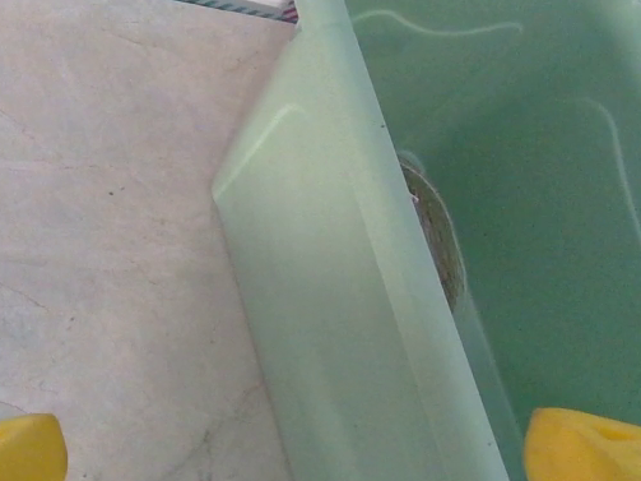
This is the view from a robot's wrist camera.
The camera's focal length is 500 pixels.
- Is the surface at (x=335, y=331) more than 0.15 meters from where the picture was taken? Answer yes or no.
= yes
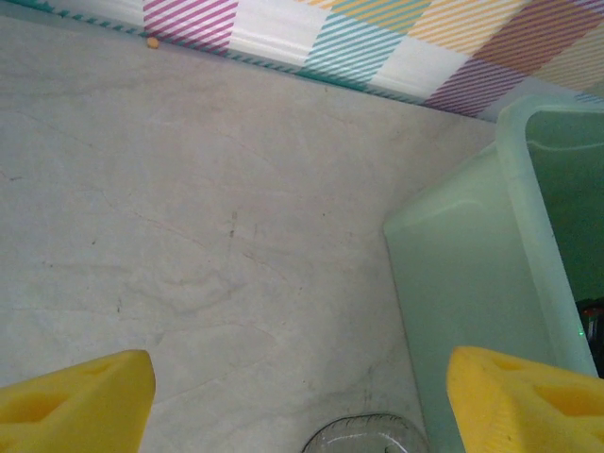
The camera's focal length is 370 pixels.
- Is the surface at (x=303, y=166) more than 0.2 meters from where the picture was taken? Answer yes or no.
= yes
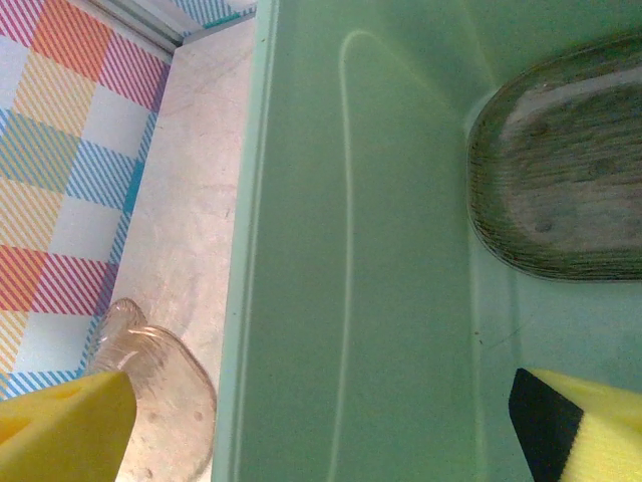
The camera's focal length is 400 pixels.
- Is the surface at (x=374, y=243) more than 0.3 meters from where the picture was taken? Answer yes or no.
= no
